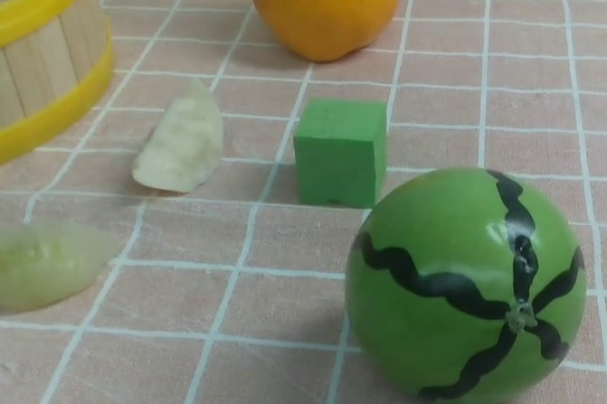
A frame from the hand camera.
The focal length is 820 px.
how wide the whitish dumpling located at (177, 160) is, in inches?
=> I'd say 1.3 in.
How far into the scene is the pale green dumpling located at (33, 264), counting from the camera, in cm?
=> 30.9 cm, roughly.
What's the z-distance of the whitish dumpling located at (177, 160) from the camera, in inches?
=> Maybe 14.9 in.
